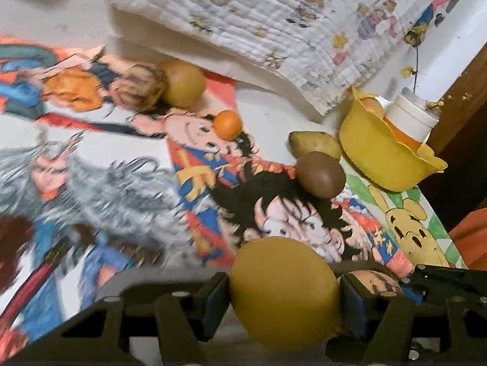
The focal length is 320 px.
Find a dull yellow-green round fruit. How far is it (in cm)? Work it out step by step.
Pixel: (282, 287)
Endpoints: (230, 295), (339, 292)
Size in pixels = √((339 − 230)² + (295 − 292)²) = 109 px
True size ≈ 4.7 cm
Depth = focal length × true size / size in pixels = 320 × 4.7 / 109 = 13.8 cm
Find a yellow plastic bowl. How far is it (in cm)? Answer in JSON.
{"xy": [384, 160], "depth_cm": 47.9}
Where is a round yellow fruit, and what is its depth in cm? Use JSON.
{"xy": [185, 87], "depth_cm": 33.0}
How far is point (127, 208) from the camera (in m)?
0.214
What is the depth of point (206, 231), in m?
0.248
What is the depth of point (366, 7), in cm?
38.9
